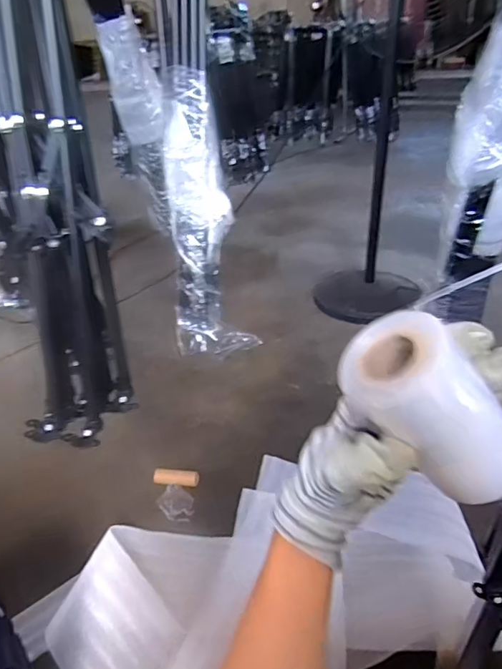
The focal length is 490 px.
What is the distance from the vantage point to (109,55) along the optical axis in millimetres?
640

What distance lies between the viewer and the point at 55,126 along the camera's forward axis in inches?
12.75

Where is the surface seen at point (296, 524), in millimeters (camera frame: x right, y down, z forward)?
(28, 117, 300)

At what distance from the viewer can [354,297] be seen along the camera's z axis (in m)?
1.872

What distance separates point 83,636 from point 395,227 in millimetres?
1502

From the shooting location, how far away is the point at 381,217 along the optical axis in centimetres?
177.6

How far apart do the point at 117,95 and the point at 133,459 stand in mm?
833

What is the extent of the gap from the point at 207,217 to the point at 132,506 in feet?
2.687

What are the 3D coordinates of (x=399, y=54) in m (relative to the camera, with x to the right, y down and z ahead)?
(0.445, -0.843, 1.537)

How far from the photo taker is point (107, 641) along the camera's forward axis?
0.827 m

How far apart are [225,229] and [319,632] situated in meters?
0.478

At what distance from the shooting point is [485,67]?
0.420 metres

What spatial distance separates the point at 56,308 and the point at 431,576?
785 millimetres

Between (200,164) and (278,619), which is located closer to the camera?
(278,619)

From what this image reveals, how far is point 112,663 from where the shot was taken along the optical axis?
0.813m

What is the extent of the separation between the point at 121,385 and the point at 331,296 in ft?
5.168

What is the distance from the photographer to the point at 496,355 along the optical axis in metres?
0.255

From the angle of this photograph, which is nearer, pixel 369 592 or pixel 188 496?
pixel 369 592

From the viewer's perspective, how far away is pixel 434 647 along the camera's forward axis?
808 millimetres

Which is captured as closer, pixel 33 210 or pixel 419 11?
pixel 33 210

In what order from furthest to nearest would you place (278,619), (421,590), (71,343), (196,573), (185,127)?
(196,573) > (421,590) > (185,127) > (71,343) > (278,619)

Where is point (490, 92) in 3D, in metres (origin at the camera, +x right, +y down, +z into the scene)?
(0.196, -0.197, 0.418)

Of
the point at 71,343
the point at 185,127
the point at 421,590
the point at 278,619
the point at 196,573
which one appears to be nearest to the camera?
the point at 278,619
